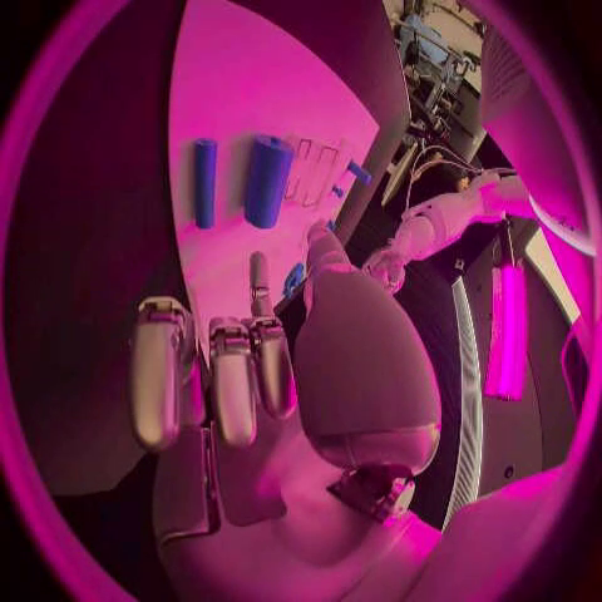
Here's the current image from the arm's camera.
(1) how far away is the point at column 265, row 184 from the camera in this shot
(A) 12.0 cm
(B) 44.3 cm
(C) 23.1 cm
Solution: A
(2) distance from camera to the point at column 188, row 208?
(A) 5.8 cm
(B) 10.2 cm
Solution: B
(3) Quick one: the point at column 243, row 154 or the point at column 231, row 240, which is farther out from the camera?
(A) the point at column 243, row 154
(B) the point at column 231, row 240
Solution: B
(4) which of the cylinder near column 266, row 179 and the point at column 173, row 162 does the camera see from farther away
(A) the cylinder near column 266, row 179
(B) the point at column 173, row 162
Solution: A
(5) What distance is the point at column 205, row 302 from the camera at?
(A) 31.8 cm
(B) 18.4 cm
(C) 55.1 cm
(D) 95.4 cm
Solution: B
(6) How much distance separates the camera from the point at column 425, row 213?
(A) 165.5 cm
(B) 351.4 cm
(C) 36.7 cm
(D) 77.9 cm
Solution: C
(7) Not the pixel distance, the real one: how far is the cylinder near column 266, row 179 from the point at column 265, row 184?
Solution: 0.4 cm
